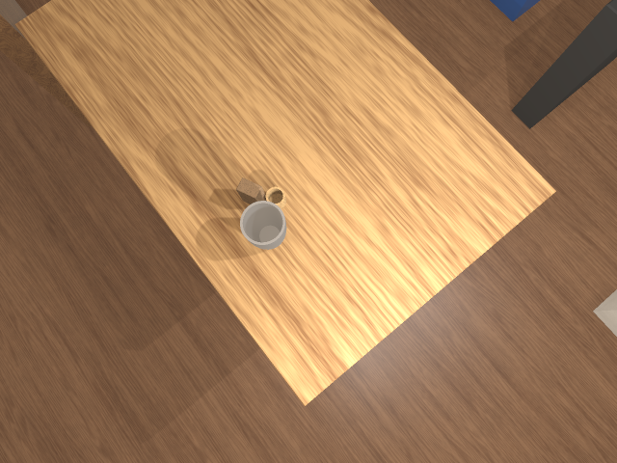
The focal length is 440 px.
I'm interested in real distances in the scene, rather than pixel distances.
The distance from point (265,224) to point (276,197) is 2.4 inches.
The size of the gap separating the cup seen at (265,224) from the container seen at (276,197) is 0.8 inches.
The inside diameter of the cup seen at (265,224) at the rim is 2.7 inches.
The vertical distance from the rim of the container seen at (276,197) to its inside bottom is 1.2 inches.
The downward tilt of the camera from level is 78°.
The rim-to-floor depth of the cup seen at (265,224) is 4.5 inches.
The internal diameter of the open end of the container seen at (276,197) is 1.2 inches.
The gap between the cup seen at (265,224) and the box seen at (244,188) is 0.8 inches.
